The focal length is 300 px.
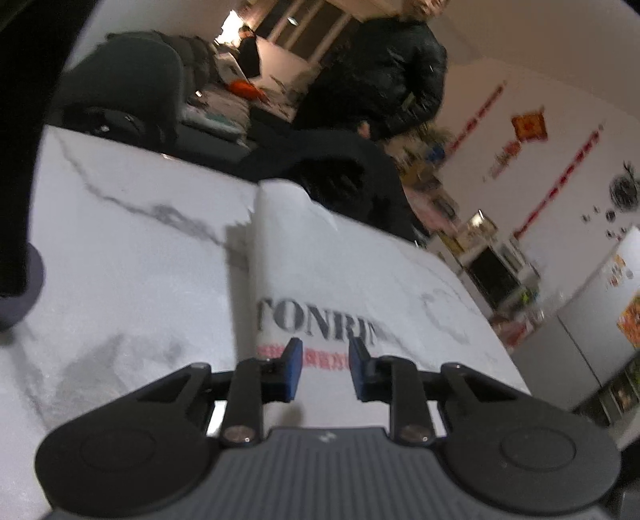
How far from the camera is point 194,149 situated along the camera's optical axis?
0.852 m

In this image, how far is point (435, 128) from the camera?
3174 mm

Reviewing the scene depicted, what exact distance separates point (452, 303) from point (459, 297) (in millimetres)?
60

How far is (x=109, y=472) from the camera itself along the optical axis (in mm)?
36

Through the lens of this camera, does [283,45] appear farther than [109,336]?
Yes

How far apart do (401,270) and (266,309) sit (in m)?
0.326

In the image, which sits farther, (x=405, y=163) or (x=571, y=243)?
(x=405, y=163)

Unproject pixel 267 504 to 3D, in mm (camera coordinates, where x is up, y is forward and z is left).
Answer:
(-38, 38, 10)

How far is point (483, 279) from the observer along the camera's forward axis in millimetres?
2118

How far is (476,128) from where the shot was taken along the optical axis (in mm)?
2808

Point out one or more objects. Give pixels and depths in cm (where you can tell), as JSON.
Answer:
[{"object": "white fabric shopping bag", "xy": [320, 272]}, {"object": "marble table", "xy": [132, 272], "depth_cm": 19.5}, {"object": "fridge", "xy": [592, 320]}, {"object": "dark jacket", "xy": [340, 176], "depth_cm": 79.1}]

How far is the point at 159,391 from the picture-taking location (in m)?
0.075

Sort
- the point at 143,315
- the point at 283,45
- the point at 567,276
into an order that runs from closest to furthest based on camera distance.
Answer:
the point at 143,315, the point at 567,276, the point at 283,45

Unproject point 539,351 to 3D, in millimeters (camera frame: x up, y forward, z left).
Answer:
(-456, 1439, -1288)

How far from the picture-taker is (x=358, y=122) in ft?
3.672

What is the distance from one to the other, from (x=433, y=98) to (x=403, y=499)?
4.344 feet

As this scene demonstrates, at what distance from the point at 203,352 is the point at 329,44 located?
5.235 m

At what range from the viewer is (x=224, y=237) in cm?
29.2
